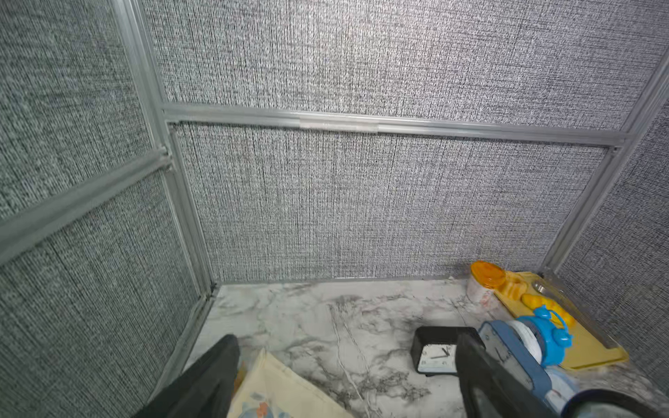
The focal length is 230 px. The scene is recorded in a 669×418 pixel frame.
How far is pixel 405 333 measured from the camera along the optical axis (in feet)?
2.024

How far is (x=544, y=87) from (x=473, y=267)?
47.5 centimetres

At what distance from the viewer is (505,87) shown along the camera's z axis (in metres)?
0.569

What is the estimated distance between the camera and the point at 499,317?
26.47 inches

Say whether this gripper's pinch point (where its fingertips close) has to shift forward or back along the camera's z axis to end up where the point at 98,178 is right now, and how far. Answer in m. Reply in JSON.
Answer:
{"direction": "forward", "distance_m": 0.297}

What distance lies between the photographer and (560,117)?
0.618 meters

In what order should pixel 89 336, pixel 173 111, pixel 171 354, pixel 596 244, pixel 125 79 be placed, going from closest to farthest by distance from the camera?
pixel 89 336, pixel 125 79, pixel 173 111, pixel 171 354, pixel 596 244

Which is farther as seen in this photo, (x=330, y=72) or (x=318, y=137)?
(x=318, y=137)

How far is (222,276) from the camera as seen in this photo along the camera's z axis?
0.736m

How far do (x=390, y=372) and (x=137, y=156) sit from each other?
695mm

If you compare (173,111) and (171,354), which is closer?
(173,111)

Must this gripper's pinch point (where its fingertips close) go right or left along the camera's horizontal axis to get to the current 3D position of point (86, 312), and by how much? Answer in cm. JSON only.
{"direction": "left", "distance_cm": 41.4}

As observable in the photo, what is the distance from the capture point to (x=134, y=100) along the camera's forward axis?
465 millimetres

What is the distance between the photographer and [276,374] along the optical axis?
41.3 centimetres

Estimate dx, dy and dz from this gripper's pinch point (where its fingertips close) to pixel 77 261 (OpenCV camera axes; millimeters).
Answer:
(-415, 20, 269)

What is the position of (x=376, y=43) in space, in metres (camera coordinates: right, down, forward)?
(0.072, -0.339, 0.498)

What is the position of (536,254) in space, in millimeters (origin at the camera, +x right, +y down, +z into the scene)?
(711, 142, 856)

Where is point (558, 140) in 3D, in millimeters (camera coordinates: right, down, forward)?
(585, -184, 633)

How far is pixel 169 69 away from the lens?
483 millimetres

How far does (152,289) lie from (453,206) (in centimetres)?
81.4

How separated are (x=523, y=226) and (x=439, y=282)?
0.340 metres

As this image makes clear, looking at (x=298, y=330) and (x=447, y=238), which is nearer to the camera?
(x=298, y=330)

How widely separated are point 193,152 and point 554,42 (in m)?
0.873

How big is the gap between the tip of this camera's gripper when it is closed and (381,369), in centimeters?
53.7

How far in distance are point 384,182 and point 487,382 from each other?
0.606 m

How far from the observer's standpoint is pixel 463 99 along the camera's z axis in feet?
1.878

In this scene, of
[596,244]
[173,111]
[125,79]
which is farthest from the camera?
[596,244]
